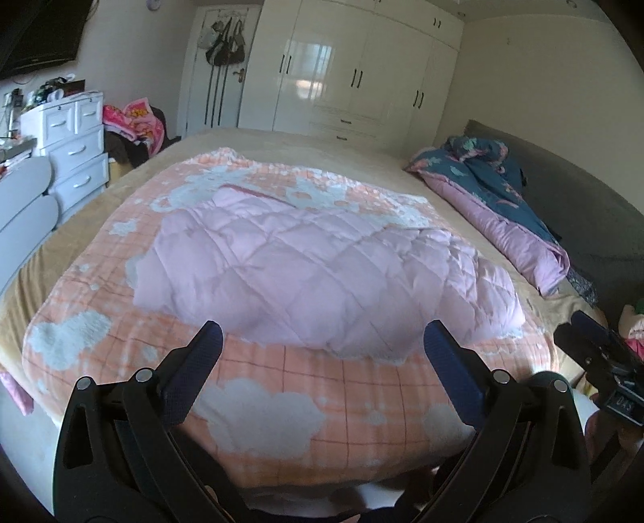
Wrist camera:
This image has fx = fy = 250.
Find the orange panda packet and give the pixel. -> can't see any orange panda packet
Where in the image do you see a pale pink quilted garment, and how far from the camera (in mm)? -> column 322, row 274, 274 mm
